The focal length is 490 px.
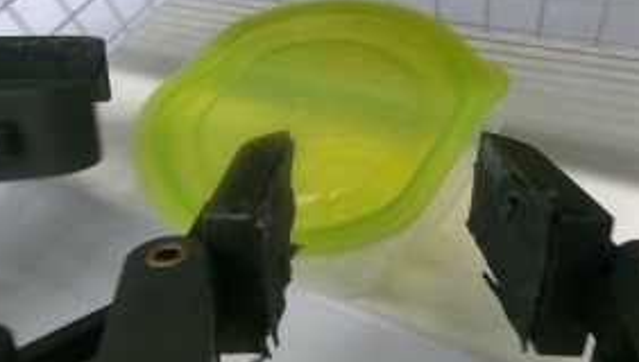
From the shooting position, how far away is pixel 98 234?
23.7 centimetres

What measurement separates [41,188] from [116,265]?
0.251 feet

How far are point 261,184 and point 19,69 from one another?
128mm

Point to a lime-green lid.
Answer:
[320, 111]

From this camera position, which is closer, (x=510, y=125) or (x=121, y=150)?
(x=510, y=125)

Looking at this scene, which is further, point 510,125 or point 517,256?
point 510,125

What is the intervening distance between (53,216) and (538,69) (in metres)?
0.24

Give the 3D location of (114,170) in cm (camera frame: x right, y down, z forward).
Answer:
(-9.9, -0.5, 24.0)

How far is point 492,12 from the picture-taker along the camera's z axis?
0.26 metres

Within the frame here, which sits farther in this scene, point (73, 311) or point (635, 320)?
point (73, 311)

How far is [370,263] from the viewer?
18.3cm

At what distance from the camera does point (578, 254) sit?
7.3 cm

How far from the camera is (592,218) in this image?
7.1 cm

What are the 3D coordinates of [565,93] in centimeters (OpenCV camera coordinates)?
(10.7, -3.8, 20.8)

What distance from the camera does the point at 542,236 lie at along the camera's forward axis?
74 millimetres

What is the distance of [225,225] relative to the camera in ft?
0.24

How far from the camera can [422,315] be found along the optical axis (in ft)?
0.55
